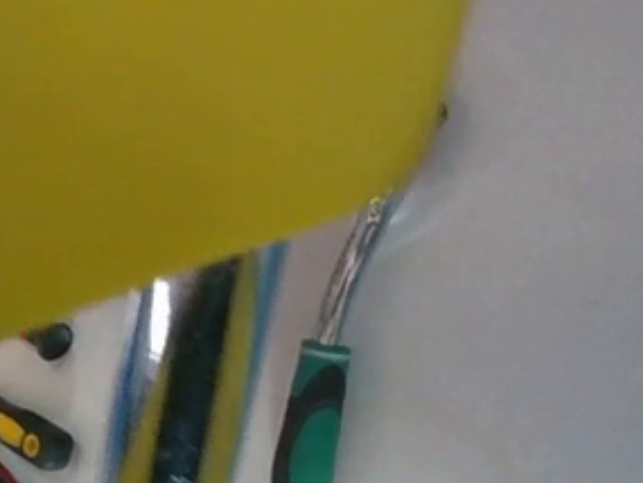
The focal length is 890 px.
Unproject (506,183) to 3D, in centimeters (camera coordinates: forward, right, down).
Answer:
(27.2, 5.3, -1.6)

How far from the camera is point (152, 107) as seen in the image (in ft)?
0.135

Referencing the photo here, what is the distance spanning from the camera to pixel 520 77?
0.276 meters

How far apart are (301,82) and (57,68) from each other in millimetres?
16

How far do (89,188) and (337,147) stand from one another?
0.018 m

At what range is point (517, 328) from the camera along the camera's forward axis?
26.2 cm

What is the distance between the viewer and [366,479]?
27.3cm

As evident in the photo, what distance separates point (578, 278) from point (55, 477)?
20.3 cm

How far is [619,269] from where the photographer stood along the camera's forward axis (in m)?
0.253

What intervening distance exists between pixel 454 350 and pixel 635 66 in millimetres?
93

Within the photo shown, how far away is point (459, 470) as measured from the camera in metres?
0.262

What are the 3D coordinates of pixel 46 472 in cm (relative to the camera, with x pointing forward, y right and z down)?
(33.0, -10.7, 9.0)

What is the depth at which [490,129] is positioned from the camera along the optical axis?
0.908 feet

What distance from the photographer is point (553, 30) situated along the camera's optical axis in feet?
0.898

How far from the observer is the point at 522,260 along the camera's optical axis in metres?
0.265

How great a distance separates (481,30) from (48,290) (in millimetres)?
260

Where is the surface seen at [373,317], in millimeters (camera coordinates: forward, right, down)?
(282, 16, 24)

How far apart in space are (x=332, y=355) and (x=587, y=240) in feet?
0.260
